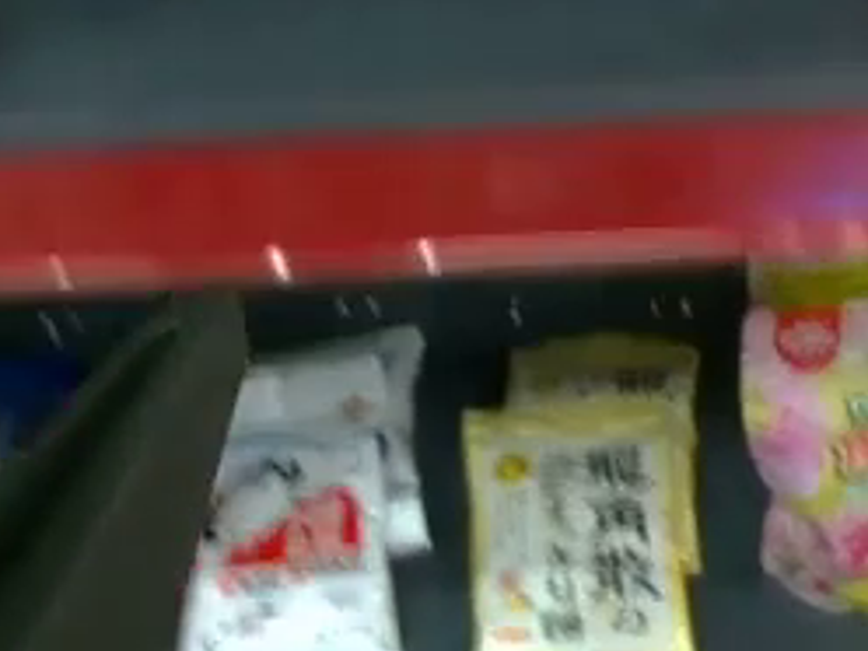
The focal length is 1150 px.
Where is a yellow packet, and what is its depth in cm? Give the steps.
Pixel: (582, 498)
Edge pixels: (474, 548), (681, 544)
Span in pixels = √((681 - 474)² + (548 - 544)²) = 207 px
Real span ≈ 12.7 cm
Distance = focal length × real span / span in pixels = 1150 × 12.7 / 207 = 70.6 cm
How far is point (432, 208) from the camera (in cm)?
34.6
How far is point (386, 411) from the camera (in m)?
0.75
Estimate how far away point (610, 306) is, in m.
0.81
